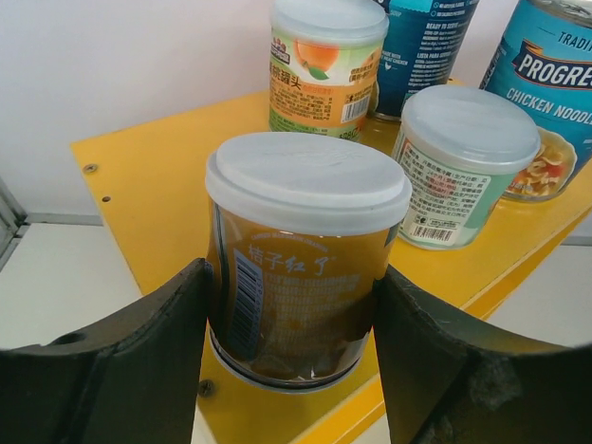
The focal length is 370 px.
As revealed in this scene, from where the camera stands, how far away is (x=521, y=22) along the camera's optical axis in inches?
7.97

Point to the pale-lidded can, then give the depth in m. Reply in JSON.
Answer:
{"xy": [298, 270], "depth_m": 0.102}

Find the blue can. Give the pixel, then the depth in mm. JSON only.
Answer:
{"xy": [421, 38], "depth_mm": 254}

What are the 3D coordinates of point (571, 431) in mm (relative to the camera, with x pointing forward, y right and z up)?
(45, 34, -26)

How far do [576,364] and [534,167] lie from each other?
0.745ft

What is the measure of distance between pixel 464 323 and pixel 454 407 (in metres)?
0.020

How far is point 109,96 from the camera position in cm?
50.4

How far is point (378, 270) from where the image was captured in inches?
4.50

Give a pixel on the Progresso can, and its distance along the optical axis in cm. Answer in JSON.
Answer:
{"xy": [549, 91], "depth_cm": 20.1}

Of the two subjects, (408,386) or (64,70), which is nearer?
(408,386)

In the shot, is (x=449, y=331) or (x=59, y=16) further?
(x=59, y=16)

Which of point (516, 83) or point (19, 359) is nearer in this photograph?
point (19, 359)

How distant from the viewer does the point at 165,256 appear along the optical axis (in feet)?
0.649

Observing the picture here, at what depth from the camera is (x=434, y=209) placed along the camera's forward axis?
0.634 ft

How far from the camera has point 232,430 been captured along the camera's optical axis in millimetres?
146

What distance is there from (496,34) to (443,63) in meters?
0.255

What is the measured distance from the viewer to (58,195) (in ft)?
2.105

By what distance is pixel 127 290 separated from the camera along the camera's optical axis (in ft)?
1.880

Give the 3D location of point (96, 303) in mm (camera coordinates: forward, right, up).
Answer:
(555, -303, -123)

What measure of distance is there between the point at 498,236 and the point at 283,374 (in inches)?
6.92
